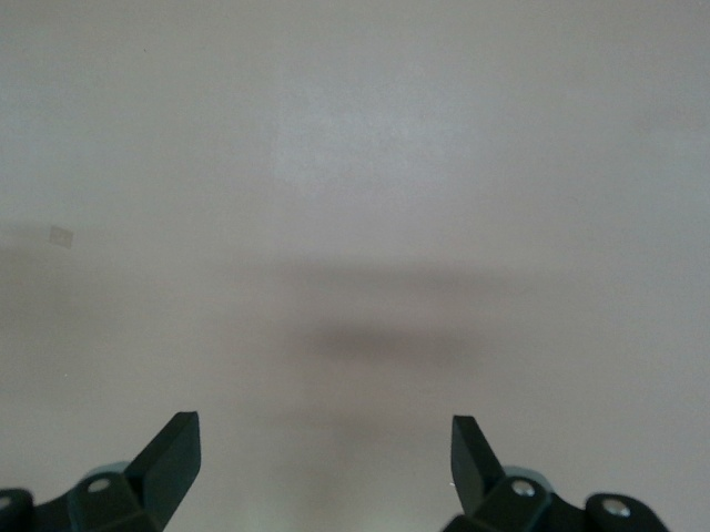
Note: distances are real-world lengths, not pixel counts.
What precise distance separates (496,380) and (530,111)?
1.123 ft

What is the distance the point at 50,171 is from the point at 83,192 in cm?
5.0

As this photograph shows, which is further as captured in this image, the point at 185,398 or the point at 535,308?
the point at 185,398

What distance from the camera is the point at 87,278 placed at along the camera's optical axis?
0.57 m

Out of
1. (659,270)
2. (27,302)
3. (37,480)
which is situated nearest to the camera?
(659,270)

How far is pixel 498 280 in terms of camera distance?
54.5 centimetres

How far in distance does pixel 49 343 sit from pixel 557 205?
2.293ft

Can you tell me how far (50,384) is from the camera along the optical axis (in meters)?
0.60

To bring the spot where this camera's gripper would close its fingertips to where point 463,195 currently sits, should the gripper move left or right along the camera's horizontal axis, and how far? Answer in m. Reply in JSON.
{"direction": "right", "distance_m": 0.141}

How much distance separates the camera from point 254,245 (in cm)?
55.2

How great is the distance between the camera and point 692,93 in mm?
499

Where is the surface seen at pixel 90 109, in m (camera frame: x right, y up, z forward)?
(-0.336, 0.200, 0.534)

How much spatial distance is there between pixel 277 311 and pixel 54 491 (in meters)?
0.44

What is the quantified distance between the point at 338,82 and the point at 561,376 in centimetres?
47.0

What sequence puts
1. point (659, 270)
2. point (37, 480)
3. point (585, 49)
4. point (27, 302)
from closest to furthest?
point (585, 49) < point (659, 270) < point (27, 302) < point (37, 480)

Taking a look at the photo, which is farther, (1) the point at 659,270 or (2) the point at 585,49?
(1) the point at 659,270

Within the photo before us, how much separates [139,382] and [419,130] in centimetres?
50.5

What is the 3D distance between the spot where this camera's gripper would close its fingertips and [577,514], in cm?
8.9

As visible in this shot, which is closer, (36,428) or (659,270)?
(659,270)

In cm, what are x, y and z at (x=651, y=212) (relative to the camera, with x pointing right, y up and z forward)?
(36.1, 6.8, 52.3)

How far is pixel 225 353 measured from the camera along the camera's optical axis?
22.74 inches

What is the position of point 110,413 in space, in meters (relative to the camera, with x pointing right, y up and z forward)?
(-0.349, -0.207, 0.600)

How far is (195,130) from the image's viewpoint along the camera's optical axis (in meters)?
0.53

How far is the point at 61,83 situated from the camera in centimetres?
53.1

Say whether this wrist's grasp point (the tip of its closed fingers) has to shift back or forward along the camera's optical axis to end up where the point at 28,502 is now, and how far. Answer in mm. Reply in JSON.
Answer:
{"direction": "back", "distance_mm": 47}

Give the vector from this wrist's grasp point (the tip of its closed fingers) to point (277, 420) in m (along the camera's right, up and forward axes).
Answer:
(-0.099, -0.151, 0.426)

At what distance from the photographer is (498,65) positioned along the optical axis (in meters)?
0.50
